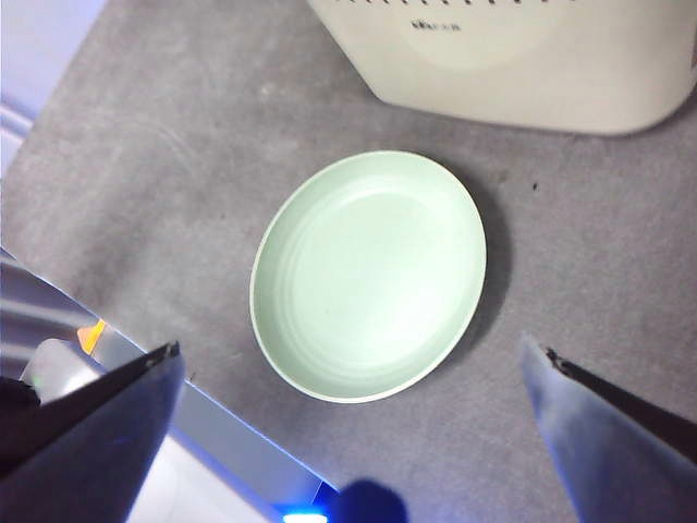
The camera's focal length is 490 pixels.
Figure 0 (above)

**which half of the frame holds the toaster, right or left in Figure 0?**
Right

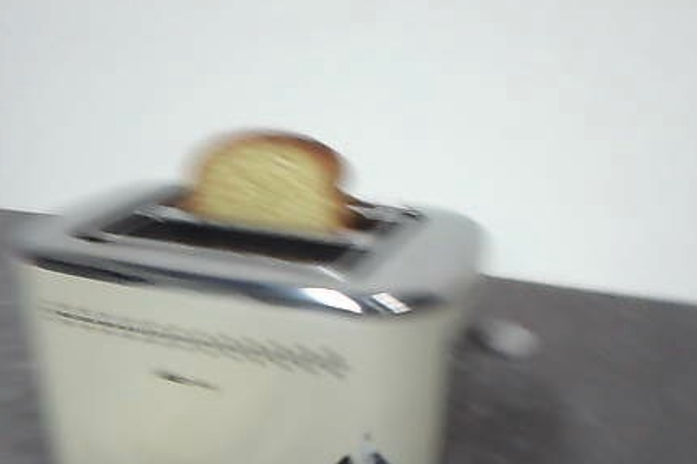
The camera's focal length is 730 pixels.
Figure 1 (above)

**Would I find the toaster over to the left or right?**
Left

